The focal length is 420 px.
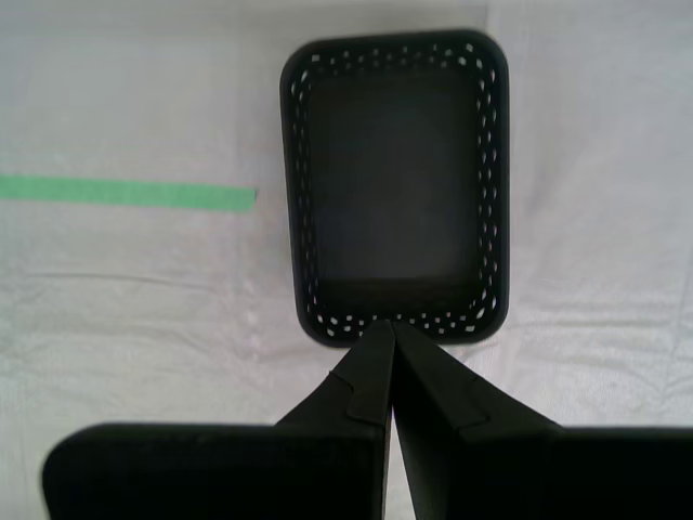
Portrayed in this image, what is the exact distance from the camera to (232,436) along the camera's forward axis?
0.113 feet

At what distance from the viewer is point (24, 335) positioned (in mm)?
352

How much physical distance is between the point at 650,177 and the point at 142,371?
1.389 feet

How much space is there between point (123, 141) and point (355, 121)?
17.8cm

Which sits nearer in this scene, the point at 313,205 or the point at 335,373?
the point at 335,373

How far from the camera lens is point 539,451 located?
1.44 inches

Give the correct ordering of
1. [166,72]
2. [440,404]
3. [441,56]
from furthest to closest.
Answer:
[166,72] > [441,56] > [440,404]

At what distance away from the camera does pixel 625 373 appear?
326mm

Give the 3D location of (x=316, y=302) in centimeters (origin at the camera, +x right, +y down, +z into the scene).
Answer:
(-2.7, 3.0, 30.8)

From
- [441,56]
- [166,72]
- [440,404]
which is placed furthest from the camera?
[166,72]

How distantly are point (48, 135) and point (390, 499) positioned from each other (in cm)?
40.5

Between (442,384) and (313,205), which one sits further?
(313,205)

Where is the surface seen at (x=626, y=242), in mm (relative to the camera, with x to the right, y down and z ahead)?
(202, -15, 309)

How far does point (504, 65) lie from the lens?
9.53 inches

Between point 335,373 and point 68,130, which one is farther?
point 68,130

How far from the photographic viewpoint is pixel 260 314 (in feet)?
1.10

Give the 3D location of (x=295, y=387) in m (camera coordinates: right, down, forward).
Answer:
(-0.048, 0.103, 0.345)

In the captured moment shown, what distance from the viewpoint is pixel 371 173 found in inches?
12.20

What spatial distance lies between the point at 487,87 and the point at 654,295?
0.20 m

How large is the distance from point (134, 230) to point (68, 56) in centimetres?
13.6

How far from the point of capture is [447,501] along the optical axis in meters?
0.06

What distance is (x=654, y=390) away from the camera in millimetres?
327

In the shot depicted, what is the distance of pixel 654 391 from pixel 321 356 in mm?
265
